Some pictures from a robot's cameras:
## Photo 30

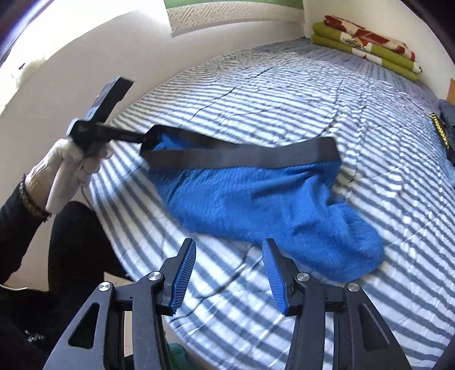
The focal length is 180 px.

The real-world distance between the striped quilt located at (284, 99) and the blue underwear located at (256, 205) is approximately 292 mm.
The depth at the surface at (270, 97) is 356 mm.
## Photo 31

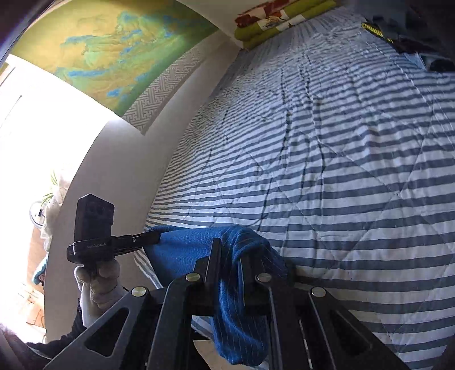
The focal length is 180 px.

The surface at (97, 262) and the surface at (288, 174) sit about 343 mm from each other.
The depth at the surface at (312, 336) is 47 mm.
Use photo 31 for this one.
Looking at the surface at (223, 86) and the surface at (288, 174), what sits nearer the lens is the surface at (288, 174).
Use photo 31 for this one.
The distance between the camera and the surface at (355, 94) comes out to 209 mm.
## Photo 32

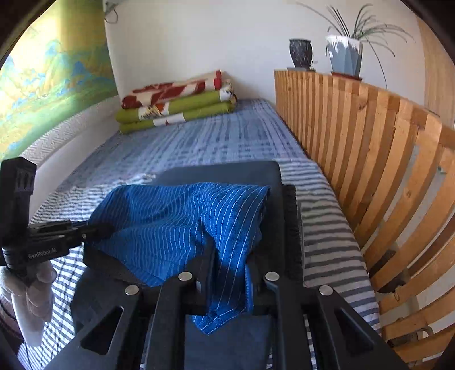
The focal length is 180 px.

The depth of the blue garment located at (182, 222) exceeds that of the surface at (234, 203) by 33 mm.
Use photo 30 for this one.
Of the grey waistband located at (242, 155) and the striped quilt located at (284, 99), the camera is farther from the striped quilt.
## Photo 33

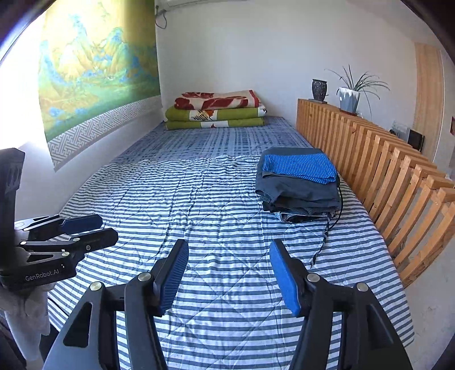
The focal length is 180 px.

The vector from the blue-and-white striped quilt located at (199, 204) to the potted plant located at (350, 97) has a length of 987 mm.
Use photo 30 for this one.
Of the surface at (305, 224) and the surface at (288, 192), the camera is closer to the surface at (305, 224).
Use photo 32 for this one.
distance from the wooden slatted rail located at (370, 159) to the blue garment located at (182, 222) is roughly 324 mm
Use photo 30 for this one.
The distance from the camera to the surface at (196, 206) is 200 mm.
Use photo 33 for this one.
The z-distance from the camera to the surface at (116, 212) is 591 mm.
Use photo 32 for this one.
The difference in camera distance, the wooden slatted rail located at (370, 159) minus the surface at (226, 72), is -970 mm.
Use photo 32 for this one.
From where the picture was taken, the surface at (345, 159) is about 338 mm away.
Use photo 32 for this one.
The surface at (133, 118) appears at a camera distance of 1033 mm.
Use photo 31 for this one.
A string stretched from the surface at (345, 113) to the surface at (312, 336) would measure 305 mm.
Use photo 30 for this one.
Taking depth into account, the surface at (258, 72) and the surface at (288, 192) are 496 mm apart.
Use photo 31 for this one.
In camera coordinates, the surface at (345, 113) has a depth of 218 mm.
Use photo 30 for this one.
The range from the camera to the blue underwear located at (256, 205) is 186 mm.
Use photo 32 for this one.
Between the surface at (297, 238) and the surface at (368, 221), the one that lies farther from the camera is the surface at (368, 221).
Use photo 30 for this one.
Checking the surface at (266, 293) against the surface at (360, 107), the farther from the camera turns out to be the surface at (360, 107).
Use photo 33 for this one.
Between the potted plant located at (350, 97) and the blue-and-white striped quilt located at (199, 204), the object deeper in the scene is the potted plant.
